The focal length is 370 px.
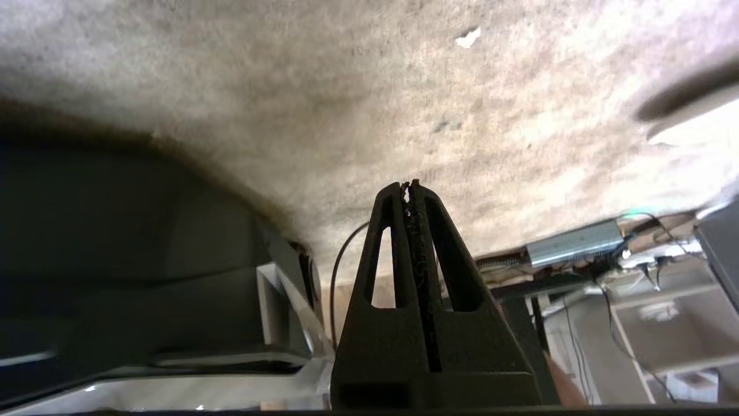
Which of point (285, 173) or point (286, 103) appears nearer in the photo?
point (286, 103)

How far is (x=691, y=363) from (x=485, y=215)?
64.69 inches

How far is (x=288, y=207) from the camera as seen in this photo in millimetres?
520

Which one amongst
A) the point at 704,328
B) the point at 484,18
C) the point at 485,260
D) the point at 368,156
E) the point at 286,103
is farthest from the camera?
the point at 704,328

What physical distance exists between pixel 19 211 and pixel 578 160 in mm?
621

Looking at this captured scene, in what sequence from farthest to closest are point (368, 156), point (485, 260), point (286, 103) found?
point (485, 260)
point (368, 156)
point (286, 103)

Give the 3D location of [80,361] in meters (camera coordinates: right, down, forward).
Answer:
(-0.168, 0.090, 0.214)

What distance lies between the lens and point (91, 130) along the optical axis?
1.061 ft

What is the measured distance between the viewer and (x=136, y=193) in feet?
1.008

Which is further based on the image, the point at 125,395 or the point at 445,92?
the point at 445,92

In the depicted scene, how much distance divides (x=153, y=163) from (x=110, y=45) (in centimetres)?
11.1

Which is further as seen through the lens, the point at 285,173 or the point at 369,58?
the point at 285,173

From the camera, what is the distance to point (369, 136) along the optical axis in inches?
16.03

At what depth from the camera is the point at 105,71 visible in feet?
0.892

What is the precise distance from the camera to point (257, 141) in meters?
0.383

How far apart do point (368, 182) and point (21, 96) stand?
0.341 meters

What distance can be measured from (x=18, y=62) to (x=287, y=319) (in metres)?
0.325

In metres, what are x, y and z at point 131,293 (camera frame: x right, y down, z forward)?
(-0.166, 0.061, 0.257)

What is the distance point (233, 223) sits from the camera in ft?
1.361

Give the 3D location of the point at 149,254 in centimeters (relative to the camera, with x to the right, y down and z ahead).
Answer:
(-17.0, 3.7, 28.4)

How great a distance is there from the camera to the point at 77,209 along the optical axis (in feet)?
0.900

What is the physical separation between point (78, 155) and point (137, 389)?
195 mm

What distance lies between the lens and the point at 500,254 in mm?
901
